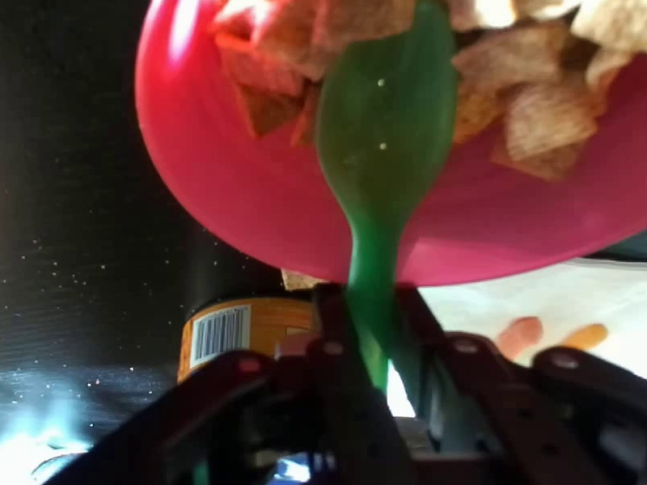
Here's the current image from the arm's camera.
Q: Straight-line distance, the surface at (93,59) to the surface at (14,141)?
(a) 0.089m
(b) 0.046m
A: b
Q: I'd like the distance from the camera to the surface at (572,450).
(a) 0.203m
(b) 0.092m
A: b
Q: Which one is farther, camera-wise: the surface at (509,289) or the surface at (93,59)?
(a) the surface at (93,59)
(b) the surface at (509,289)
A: b
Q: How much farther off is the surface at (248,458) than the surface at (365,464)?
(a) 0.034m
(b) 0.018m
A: a
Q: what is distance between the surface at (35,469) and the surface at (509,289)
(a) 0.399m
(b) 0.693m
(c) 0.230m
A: a
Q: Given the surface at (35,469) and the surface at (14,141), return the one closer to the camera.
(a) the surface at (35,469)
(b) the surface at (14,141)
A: b
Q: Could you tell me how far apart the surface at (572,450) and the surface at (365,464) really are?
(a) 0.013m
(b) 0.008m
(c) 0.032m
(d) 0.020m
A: c
